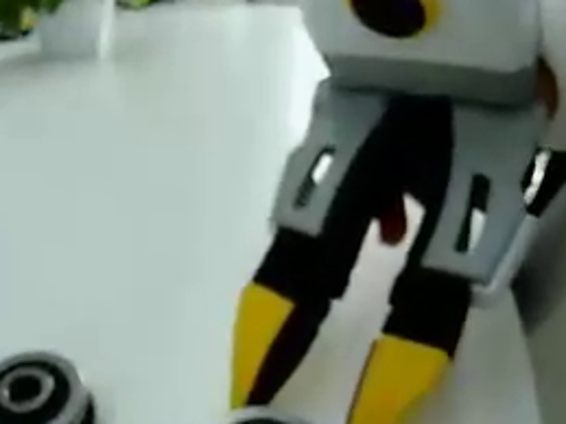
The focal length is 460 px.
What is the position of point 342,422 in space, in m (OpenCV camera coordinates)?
(0.022, 0.074, 0.152)

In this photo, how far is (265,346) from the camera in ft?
0.473

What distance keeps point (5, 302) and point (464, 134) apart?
207 millimetres

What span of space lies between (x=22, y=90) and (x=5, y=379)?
1.699 ft

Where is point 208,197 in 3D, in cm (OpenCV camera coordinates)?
(-4.7, -0.9, 29.1)

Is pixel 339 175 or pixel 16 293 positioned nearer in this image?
pixel 339 175

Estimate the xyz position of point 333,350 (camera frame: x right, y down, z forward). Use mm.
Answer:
(21, 56, 183)

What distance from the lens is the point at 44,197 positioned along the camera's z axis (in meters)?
0.278

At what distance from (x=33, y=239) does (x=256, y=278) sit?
0.154 m

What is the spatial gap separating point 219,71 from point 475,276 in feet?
1.807

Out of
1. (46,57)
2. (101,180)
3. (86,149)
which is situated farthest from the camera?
(46,57)

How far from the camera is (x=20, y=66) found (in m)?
0.666

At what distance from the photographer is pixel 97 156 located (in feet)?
1.113

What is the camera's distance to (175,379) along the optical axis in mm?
163

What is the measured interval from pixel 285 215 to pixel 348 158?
3.0cm

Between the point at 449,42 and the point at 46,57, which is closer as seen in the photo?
the point at 449,42

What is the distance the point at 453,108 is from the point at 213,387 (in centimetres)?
13.1

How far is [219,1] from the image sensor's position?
1.817 m

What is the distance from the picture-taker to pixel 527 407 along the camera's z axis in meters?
0.157

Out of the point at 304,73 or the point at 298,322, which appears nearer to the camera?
the point at 298,322

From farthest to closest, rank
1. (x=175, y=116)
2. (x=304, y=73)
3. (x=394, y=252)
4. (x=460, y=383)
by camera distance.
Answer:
1. (x=304, y=73)
2. (x=175, y=116)
3. (x=394, y=252)
4. (x=460, y=383)

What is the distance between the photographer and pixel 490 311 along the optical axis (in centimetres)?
20.9

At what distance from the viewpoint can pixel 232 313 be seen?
0.198m
